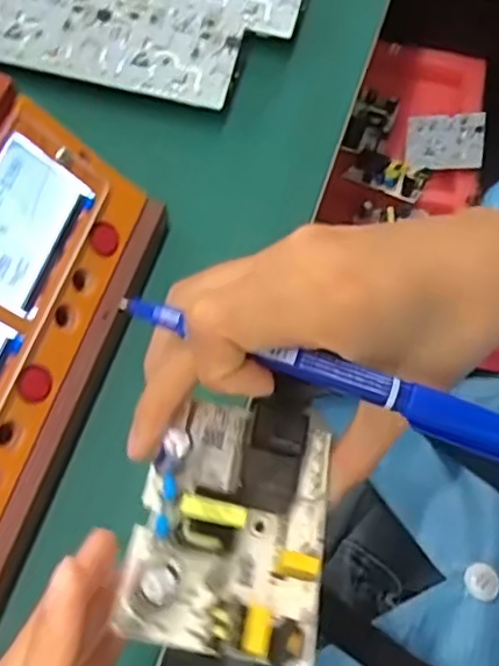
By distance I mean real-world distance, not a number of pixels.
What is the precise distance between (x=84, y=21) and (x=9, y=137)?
0.457 feet

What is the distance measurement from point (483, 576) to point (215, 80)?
0.324 m

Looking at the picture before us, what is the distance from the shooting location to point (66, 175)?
0.323 metres

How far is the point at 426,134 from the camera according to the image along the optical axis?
28.08 inches

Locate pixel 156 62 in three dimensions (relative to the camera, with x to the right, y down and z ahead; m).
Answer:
(-0.055, -0.161, 0.398)

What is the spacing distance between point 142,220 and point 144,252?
0.054 feet

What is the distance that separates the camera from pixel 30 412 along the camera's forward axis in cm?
31.2

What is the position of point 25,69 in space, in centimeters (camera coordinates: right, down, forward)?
(-13.4, -15.8, 40.2)

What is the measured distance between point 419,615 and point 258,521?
0.725 feet

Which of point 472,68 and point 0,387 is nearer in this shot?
point 0,387

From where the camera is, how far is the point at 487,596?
0.383 metres

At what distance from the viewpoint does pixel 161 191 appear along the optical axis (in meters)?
0.401

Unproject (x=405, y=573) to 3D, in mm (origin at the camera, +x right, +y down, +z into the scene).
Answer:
(106, 163, 465)

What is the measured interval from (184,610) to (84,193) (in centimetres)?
20.5

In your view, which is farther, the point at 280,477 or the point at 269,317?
the point at 280,477

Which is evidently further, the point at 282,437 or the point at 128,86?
the point at 128,86

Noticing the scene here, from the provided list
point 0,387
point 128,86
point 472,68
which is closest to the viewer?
point 0,387

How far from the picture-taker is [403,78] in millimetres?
780

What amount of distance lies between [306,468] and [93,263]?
0.160 m

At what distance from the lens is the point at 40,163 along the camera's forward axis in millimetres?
314

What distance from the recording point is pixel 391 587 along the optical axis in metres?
0.464

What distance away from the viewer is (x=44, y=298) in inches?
12.54

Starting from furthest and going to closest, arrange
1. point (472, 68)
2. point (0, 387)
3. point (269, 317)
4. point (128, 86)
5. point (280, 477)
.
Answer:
point (472, 68) > point (128, 86) > point (0, 387) > point (280, 477) > point (269, 317)
